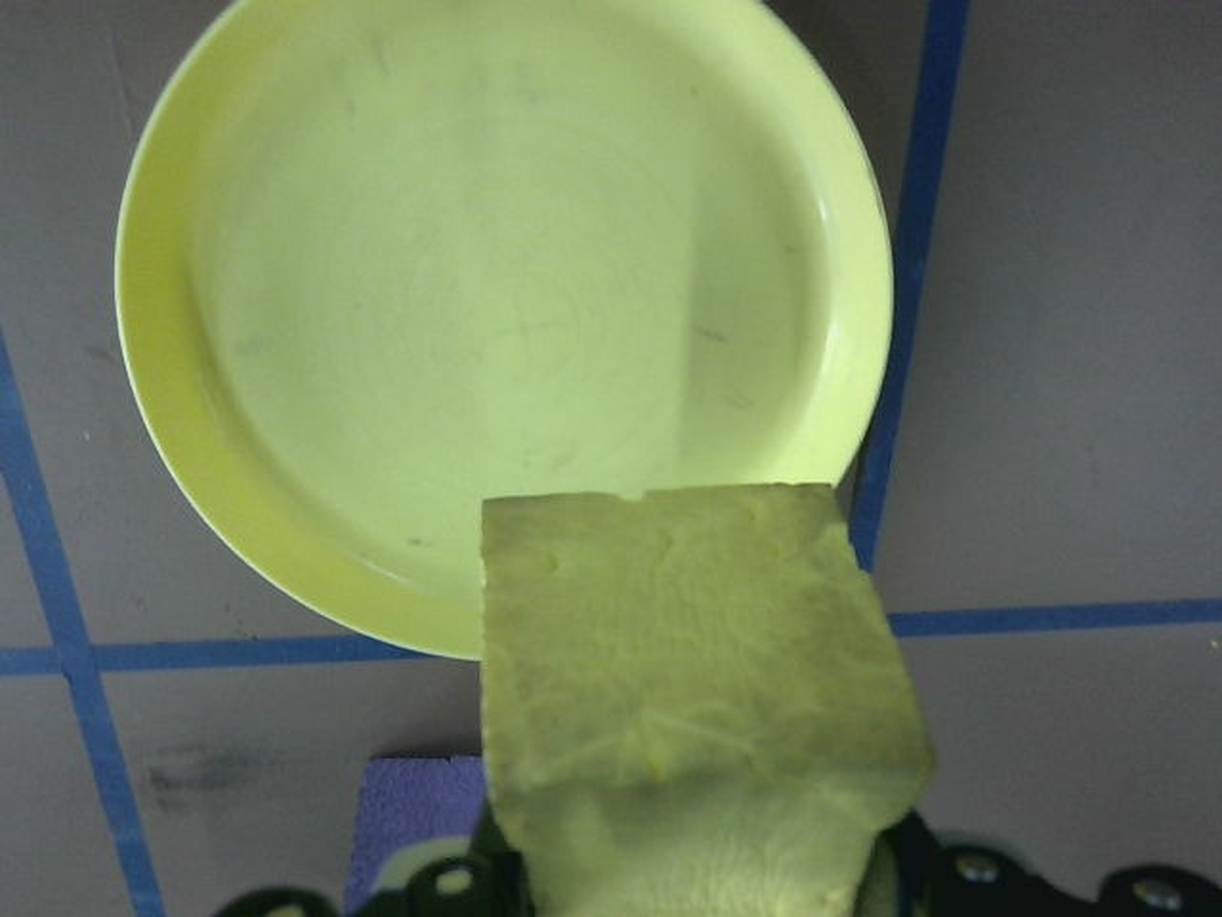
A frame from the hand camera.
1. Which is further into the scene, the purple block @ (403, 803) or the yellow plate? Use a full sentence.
Between the purple block @ (403, 803) and the yellow plate, the object deeper in the scene is the purple block.
